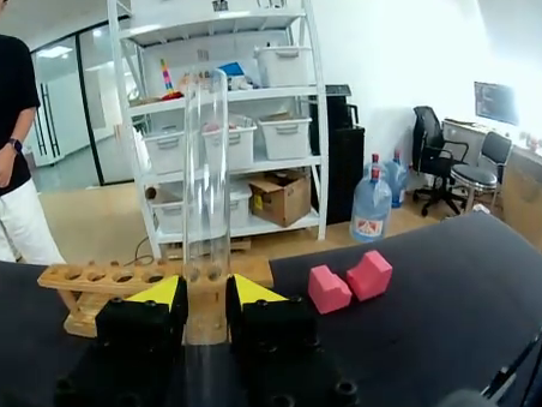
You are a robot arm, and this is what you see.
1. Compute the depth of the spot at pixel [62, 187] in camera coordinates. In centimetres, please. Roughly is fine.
around 300 centimetres
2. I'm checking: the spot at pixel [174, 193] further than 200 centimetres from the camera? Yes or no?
no
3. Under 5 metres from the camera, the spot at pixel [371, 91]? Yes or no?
yes
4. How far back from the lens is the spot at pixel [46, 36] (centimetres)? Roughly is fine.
around 186 centimetres
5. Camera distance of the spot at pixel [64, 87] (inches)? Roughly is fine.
around 95 inches
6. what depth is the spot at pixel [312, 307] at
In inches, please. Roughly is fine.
around 11 inches
